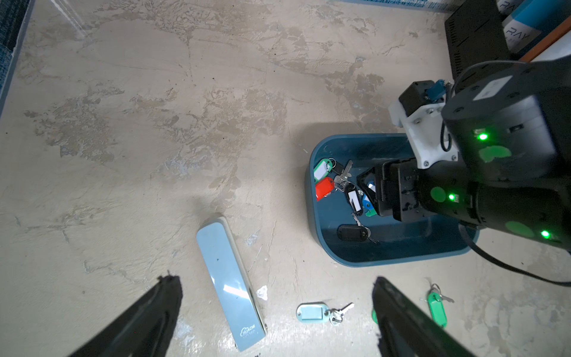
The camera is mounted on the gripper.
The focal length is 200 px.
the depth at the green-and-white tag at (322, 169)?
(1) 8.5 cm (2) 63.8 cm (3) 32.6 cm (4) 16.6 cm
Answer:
3
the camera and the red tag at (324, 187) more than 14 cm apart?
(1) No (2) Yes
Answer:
2
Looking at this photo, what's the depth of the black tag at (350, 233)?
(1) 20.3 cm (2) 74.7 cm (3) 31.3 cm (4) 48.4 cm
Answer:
3
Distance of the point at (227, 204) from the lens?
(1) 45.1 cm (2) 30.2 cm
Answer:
2
